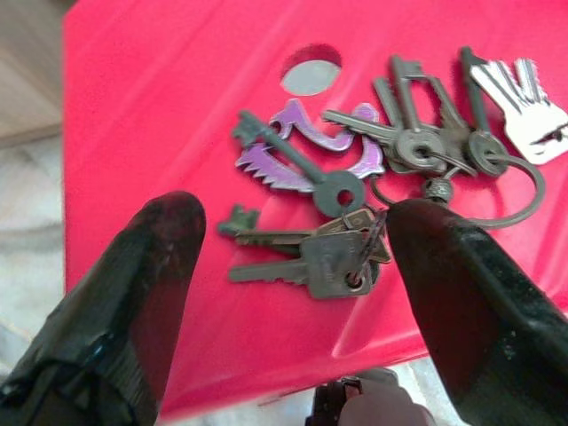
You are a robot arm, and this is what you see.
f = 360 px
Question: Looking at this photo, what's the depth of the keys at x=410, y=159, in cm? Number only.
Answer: 13.1

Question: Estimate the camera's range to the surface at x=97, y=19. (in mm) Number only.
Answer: 207

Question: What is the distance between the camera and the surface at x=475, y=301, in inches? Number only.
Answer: 2.4

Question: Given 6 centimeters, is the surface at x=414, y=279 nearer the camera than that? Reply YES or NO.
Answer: NO

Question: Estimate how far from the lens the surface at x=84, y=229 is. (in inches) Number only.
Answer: 6.1

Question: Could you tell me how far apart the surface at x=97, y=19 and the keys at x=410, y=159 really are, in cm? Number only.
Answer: 19.3

